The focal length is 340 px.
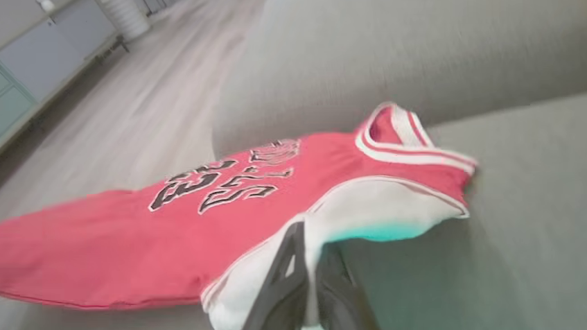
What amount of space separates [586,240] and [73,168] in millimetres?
1899

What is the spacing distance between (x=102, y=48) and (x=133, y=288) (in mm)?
3033

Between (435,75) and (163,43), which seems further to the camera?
(163,43)

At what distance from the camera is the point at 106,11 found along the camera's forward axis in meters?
2.967

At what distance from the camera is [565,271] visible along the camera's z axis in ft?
0.508

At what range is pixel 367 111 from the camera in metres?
0.453

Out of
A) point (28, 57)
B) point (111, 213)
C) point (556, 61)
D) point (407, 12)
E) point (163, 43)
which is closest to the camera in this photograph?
point (111, 213)

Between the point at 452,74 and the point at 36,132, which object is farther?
the point at 36,132

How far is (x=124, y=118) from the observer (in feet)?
6.072

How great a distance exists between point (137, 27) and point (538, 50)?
3.478m

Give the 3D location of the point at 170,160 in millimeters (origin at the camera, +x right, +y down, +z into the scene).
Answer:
(-453, -14, 1289)

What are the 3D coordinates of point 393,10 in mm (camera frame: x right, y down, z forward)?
(146, -224, 517)

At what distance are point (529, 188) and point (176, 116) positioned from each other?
60.15 inches

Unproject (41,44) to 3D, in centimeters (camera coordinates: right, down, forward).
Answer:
(-159.4, -76.1, 228.4)

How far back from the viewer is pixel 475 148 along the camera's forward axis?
243 millimetres

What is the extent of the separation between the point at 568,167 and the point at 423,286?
0.119 meters

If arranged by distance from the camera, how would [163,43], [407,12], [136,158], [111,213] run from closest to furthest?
1. [111,213]
2. [407,12]
3. [136,158]
4. [163,43]

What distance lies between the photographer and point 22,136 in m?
2.511

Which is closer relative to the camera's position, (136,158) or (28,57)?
(136,158)

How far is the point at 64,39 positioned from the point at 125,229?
8.993ft

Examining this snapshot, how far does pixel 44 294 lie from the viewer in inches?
9.15

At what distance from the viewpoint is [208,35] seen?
2.329m

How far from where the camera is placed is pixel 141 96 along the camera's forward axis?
200.1 cm
